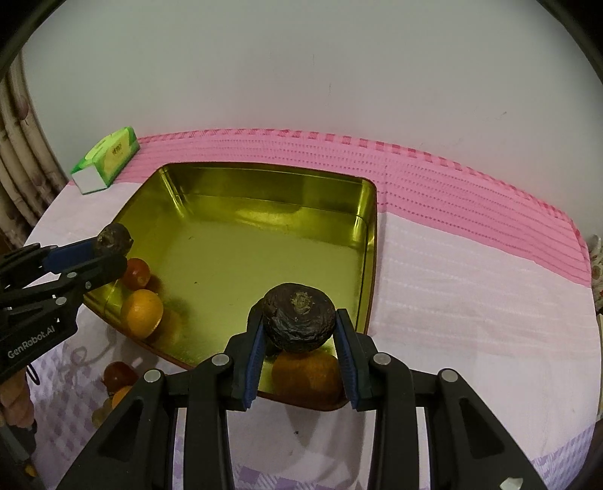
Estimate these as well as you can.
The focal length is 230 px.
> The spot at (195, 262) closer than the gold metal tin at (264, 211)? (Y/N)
Y.
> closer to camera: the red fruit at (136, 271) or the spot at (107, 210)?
I'd say the red fruit at (136, 271).
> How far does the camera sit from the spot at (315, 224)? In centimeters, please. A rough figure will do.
22 cm from the camera.
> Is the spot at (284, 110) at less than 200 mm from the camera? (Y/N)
N.
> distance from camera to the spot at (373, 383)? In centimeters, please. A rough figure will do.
I'd say 7 cm.
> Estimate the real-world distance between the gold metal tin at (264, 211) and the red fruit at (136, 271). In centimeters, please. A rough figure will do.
~14 cm
